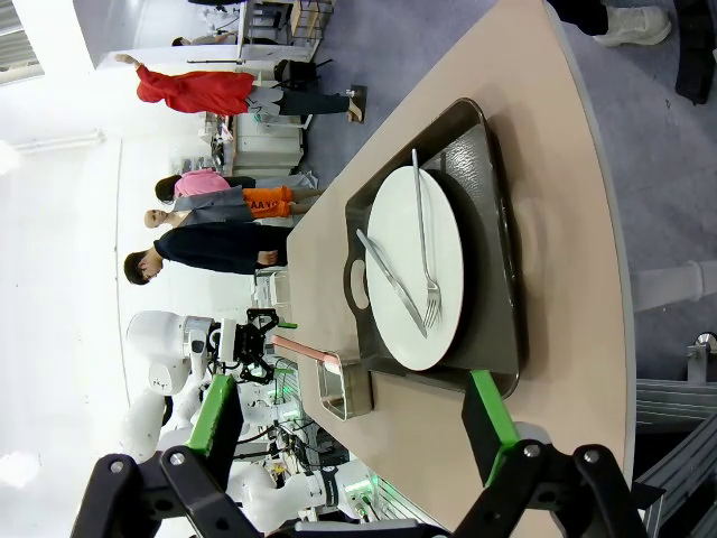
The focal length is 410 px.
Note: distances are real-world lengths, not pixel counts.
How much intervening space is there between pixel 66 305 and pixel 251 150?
294.4 cm

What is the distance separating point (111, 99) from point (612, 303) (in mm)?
5497

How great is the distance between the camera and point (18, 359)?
11.771ft

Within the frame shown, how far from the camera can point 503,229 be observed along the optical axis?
1.157ft

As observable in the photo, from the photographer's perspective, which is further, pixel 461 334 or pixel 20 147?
pixel 20 147

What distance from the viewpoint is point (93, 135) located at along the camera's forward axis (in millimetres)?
4496

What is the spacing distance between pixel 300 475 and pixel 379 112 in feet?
6.93

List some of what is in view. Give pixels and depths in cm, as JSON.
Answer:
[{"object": "plate", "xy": [448, 224], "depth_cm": 42.1}]

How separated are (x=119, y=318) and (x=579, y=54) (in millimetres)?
5057

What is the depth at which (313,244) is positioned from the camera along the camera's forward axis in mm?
1040

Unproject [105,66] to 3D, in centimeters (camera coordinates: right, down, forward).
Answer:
(-275.3, -226.9, 337.6)

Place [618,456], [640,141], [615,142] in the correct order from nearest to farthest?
[618,456], [640,141], [615,142]

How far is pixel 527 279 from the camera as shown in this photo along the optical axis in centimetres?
34.8

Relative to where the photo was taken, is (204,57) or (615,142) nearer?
(615,142)

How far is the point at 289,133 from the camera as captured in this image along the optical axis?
4.51m

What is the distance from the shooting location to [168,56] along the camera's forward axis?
3311 millimetres

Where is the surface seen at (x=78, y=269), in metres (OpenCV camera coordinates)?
(-3.457, -0.080, 4.172)

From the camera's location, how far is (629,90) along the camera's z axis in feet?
2.99
